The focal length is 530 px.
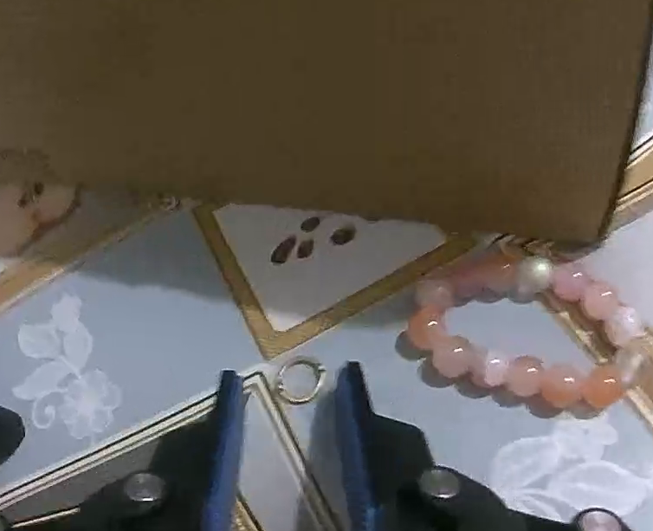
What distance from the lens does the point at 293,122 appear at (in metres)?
0.134

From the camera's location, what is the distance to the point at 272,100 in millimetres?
128

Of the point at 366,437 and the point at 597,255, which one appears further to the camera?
the point at 597,255

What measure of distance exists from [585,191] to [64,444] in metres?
0.161

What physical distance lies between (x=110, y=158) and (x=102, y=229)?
28 mm

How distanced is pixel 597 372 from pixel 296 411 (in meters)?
0.075

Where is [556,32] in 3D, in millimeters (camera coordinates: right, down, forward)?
(44, -43, 87)

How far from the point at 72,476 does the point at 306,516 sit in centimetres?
7.1

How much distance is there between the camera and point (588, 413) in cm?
11.3

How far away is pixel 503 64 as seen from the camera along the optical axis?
0.098m

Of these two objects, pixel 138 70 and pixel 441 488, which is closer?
pixel 441 488

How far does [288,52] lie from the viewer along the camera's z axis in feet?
0.371

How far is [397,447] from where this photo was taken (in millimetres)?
93

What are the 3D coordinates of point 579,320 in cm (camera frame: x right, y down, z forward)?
(6.6, 1.4, 12.6)

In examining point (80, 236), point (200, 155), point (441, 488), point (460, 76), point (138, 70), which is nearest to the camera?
point (441, 488)

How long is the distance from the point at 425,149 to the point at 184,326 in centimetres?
8.6

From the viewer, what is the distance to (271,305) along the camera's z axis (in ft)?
0.499

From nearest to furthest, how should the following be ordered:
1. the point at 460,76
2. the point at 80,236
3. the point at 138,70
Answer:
the point at 460,76, the point at 138,70, the point at 80,236

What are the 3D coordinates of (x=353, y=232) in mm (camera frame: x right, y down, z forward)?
(8, -10, 160)

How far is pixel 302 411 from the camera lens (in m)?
0.132

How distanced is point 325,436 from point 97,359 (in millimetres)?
78

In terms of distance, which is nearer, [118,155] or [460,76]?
[460,76]

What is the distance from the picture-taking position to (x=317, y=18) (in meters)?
0.103
